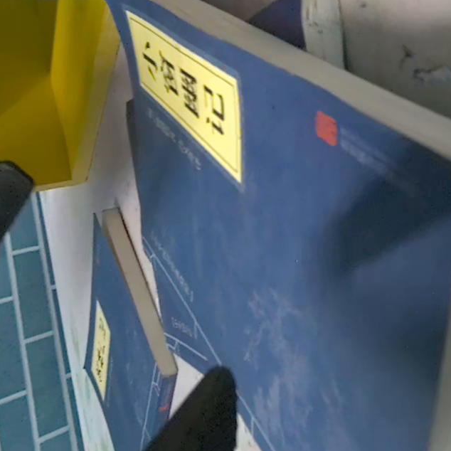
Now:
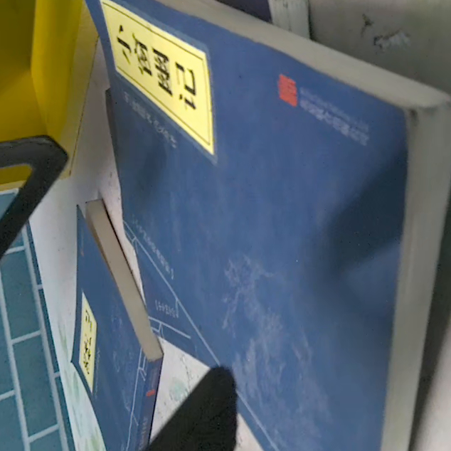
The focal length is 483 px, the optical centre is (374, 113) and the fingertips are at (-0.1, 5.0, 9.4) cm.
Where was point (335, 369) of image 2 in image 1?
[368, 421]
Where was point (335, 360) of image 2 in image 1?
[369, 412]
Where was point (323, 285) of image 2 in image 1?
[357, 334]
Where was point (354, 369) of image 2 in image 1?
[390, 424]
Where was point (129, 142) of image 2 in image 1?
[150, 156]
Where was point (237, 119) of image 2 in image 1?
[269, 151]
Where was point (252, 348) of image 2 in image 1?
[276, 385]
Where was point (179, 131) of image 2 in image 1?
[205, 155]
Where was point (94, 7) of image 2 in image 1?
[121, 22]
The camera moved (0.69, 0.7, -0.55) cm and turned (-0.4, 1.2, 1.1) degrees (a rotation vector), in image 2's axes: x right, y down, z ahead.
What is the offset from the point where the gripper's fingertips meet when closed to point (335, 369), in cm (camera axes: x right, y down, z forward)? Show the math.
Same point in image 1: (368, 421)
Lens distortion: small
Without the rotation = (368, 421) rotated by (0.4, -1.2, -1.1) degrees = (364, 417)
Parallax in y = 417 - 369 = 48 px
Pixels from centre = 417 - 113 = 304 px
Depth = (focal length * move down - pixels from centre * move ahead) / parallax = (483 * 0.7 - 304 * (-0.55)) / 48 = (338.1 - (-167.2)) / 48 = 505.3 / 48 = 10.5 cm
Right of the camera ≈ -0.9 cm
Down from the camera ≈ 5.2 cm
From the fingertips = (right, down, depth) - fingertips = (-0.9, 5.2, 10.5) - (-0.1, 5.0, 9.4) = (-0.8, 0.2, 1.1) cm
Would closing now pinch that exact spot? maybe
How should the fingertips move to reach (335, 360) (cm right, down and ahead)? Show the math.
Same point in image 1: (369, 412)
Lens distortion: small
Without the rotation = (369, 412) rotated by (0.4, -1.2, -1.1) degrees = (365, 408)
Parallax in y = 408 - 360 = 48 px
Pixels from centre = 408 - 113 = 295 px
Depth = (focal length * move down - pixels from centre * move ahead) / parallax = (483 * 0.7 - 295 * (-0.55)) / 48 = (338.1 - (-162.25)) / 48 = 500.35 / 48 = 10.4 cm
Right of the camera ≈ -0.8 cm
Down from the camera ≈ 5.0 cm
From the fingertips = (right, down, depth) - fingertips = (-0.8, 5.0, 10.4) - (-0.1, 5.0, 9.4) = (-0.7, 0.0, 1.0) cm
Would closing now pinch that exact spot? maybe
